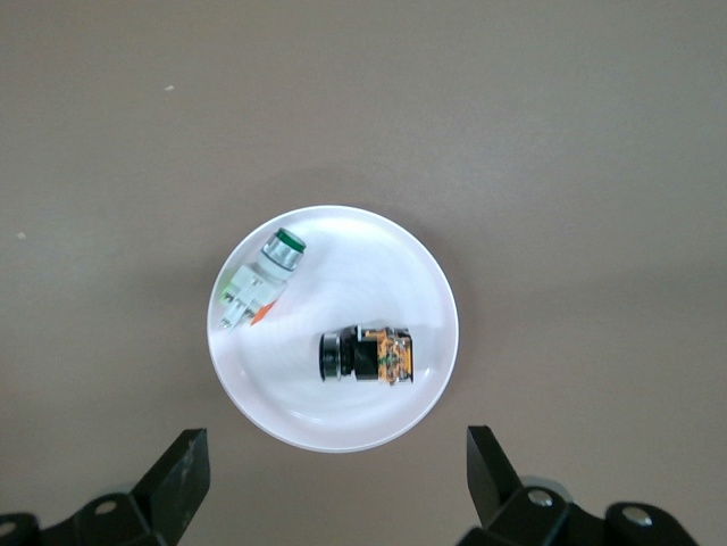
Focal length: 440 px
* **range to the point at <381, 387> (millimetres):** 341
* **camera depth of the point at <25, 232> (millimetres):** 342
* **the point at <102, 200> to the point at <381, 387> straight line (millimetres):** 258
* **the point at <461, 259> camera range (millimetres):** 326
